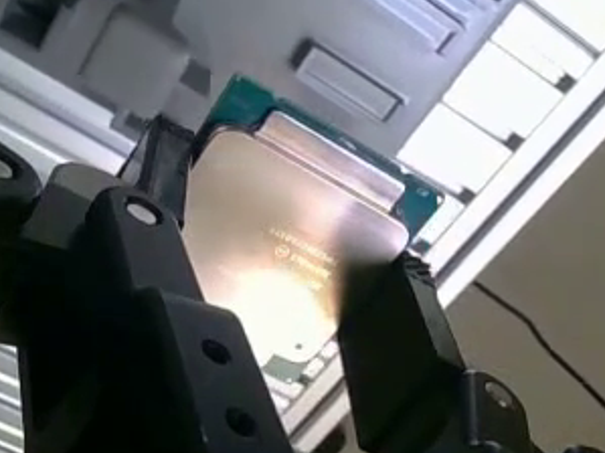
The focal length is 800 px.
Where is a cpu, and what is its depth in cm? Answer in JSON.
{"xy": [280, 215], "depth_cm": 13.8}
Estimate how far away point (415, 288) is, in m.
0.137
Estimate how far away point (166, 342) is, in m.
0.083
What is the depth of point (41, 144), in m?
0.429
